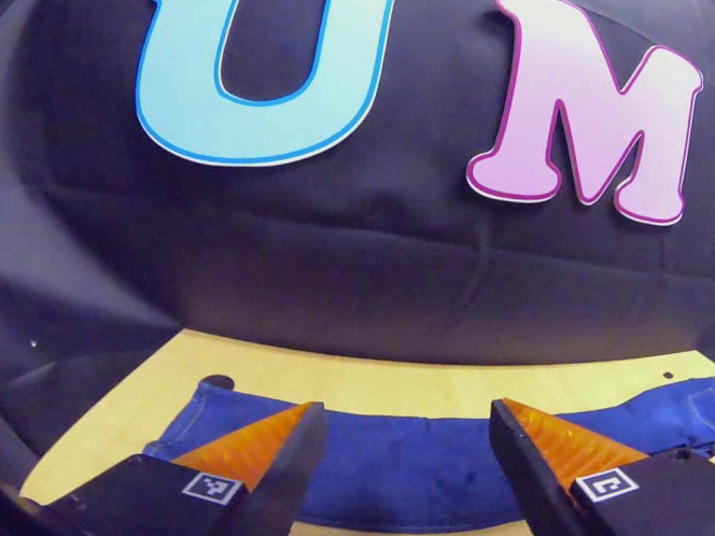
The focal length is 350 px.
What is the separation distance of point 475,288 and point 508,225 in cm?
10.7

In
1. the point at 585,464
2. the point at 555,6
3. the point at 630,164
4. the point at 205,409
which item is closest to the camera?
the point at 585,464

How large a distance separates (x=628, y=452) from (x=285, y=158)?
367mm

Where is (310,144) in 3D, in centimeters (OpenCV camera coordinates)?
(-5.1, -14.0, 32.7)

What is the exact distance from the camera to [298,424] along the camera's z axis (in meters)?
0.129

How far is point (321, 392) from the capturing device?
48.2 centimetres

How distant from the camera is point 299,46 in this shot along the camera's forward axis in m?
0.286

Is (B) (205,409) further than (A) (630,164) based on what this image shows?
Yes

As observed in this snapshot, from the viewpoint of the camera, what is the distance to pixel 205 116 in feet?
1.036

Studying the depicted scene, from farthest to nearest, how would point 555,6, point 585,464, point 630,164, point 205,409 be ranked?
point 205,409 > point 630,164 > point 555,6 > point 585,464

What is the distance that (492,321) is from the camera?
45.9 centimetres

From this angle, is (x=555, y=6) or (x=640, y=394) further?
(x=640, y=394)

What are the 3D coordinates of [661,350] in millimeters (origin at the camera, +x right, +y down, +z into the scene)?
(614, 211, 487)

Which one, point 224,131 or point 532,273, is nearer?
point 224,131

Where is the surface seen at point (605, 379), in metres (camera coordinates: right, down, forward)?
(0.436, 0.240, 0.475)

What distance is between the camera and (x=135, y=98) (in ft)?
1.001

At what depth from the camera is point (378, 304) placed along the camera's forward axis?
45.6 centimetres

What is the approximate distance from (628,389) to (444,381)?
346 mm

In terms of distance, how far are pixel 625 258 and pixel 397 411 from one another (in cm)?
40.8

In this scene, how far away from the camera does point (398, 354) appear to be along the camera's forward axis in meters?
0.524

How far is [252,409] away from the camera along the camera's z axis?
409 mm

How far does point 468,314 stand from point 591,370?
0.312 metres

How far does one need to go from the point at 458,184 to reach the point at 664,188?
31.0cm
